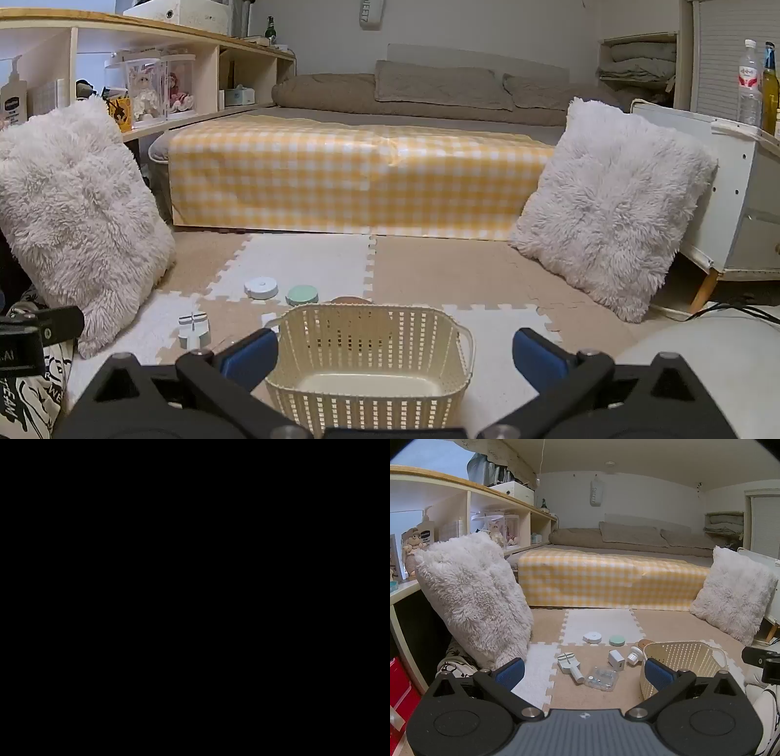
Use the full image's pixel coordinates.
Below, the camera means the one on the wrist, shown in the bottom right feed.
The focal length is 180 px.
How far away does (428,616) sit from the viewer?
334 millimetres

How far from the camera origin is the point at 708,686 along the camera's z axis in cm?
7.1

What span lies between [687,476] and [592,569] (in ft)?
6.359

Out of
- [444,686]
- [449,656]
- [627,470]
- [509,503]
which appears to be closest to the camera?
[444,686]

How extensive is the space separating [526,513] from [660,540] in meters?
1.452

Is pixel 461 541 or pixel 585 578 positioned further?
pixel 585 578

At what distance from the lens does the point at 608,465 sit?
143.5cm

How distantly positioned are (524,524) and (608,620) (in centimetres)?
85.2

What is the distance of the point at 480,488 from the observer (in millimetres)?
441

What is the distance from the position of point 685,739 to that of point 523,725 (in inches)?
2.15

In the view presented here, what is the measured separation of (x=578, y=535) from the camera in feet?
5.710

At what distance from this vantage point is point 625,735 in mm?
49

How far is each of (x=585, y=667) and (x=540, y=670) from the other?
0.394 feet

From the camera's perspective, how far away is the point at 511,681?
0.374 feet

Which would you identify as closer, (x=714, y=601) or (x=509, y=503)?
(x=714, y=601)

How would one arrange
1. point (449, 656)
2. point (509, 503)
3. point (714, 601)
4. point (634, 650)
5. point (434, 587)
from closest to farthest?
point (434, 587) < point (449, 656) < point (634, 650) < point (714, 601) < point (509, 503)

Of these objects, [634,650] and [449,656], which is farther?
[634,650]

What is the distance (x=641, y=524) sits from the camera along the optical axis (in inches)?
77.05

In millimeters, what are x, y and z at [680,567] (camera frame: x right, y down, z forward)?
(449, -231, 737)

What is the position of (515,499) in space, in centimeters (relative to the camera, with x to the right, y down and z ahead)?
(-35.9, -61.0, 75.1)

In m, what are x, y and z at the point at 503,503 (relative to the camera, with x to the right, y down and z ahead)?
(-0.384, -0.543, 0.681)

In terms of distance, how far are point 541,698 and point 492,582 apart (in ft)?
0.957

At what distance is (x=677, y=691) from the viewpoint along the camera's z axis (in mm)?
72
